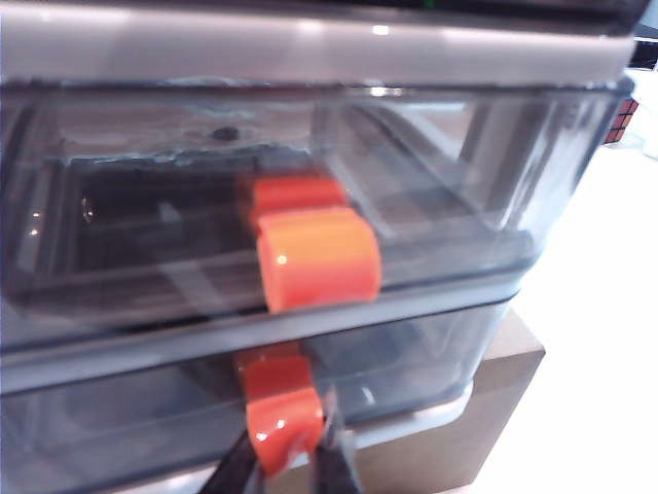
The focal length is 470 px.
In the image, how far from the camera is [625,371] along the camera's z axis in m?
0.298

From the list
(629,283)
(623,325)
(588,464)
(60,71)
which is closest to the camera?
(60,71)

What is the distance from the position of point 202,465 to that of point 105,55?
0.087 meters

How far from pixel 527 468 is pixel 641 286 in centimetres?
22.3

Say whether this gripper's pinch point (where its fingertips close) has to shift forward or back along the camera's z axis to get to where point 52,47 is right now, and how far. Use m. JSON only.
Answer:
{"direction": "back", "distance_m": 0.036}

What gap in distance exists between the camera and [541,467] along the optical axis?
0.235m

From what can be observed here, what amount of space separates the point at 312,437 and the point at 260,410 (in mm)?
12

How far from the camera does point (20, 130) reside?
64 mm

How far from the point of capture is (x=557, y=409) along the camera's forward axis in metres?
0.266

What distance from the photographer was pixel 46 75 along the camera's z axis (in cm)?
6.0

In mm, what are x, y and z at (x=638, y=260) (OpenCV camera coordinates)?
(264, 11, 411)

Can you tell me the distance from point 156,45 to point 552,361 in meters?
0.301

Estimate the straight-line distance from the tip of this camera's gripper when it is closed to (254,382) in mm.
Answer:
14

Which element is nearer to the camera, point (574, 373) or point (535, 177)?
point (535, 177)

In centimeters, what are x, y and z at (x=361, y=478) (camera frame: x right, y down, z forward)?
(0.9, 9.2, 18.8)

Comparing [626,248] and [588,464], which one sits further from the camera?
[626,248]

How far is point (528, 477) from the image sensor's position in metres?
0.230

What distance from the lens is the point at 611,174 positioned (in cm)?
57.4

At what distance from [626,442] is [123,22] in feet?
0.980

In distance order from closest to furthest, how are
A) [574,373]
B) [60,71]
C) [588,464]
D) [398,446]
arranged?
[60,71] < [398,446] < [588,464] < [574,373]

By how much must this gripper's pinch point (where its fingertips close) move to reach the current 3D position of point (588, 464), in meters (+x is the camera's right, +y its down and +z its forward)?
(0.137, 0.073, 0.144)

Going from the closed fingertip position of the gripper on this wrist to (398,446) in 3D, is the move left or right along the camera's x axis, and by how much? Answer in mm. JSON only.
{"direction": "right", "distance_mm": 33}

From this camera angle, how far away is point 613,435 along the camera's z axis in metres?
0.256

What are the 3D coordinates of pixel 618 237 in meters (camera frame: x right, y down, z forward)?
(0.265, -0.010, 0.443)

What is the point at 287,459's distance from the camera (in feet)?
0.315

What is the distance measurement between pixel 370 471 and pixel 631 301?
0.915ft

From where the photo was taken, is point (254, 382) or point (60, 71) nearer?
point (60, 71)
